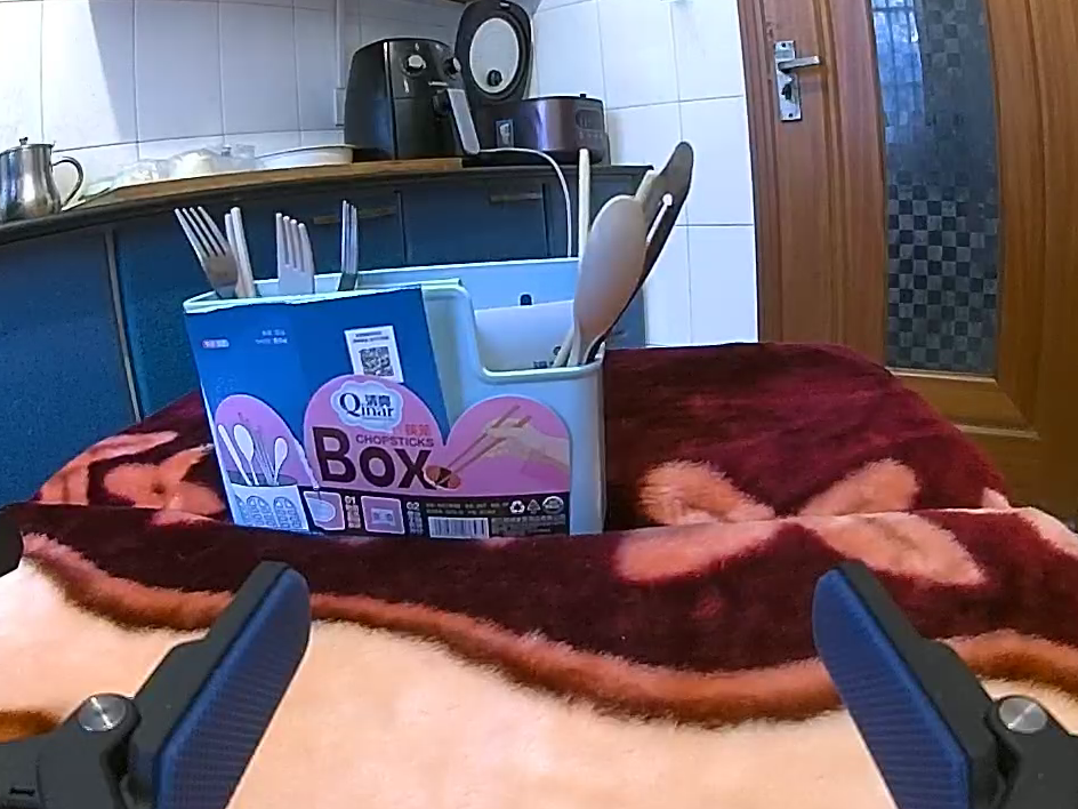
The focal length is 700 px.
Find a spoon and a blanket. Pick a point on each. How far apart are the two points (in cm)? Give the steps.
Spoon: pixel (610, 273), depth ≈ 25.6 cm
Blanket: pixel (558, 805), depth ≈ 14.9 cm
Difference in the image plane ≈ 14.4 cm
Depth difference = 25.6 − 14.9 = 10.7 cm
Distance = √(difference in the image plane² + depth difference²) = √(14.4² + 10.7²) = 17.9 cm
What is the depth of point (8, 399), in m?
0.574
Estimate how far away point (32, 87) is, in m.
0.896
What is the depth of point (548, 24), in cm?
166.0
